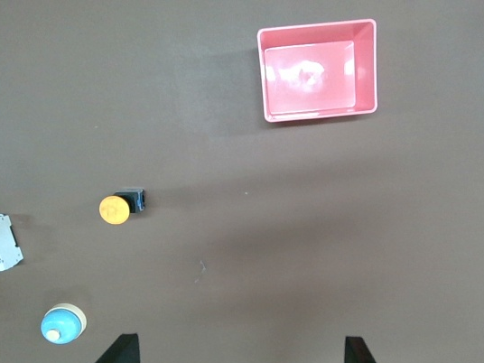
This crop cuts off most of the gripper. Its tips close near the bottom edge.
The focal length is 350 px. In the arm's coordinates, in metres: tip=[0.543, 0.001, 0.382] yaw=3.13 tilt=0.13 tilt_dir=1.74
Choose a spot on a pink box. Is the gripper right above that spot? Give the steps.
Pink box: pixel (317, 67)
Where the gripper would land: (253, 197)
Offset right in the image ~ 0.095 m
Offset up in the image ~ 0.186 m
Image right, in the arm's axes = (cos(yaw), sin(yaw)) = (cos(3.13), sin(3.13)) = (-1.000, 0.012)
Image up, in the arm's axes = (-sin(yaw), cos(yaw)) = (-0.012, -1.000)
Move = offset right * image right + offset up * image up = 0.095 * (-1.000, 0.012) + 0.186 * (-0.012, -1.000) = (-0.097, -0.185) m
Goal = tip + move = (0.543, 0.001) + (-0.097, -0.185) = (0.446, -0.184) m
Length of the move = sqrt((-0.097)**2 + (-0.185)**2) = 0.209 m
Lined up (within 0.02 m)? 0.209 >= 0.02, so no
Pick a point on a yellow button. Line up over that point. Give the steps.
Yellow button: pixel (115, 208)
Where the gripper would land: (253, 197)
Offset right in the image ~ -0.182 m
Offset up in the image ~ 0.003 m
Image right, in the arm's axes = (cos(yaw), sin(yaw)) = (cos(3.13), sin(3.13)) = (-1.000, 0.012)
Image up, in the arm's axes = (-sin(yaw), cos(yaw)) = (-0.012, -1.000)
Move = offset right * image right + offset up * image up = -0.182 * (-1.000, 0.012) + 0.003 * (-0.012, -1.000) = (0.182, -0.005) m
Goal = tip + move = (0.543, 0.001) + (0.182, -0.005) = (0.725, -0.004) m
Length of the move = sqrt(0.182**2 + (-0.005)**2) = 0.182 m
Lined up before the move (within 0.02 m)? 0.182 >= 0.02, so no
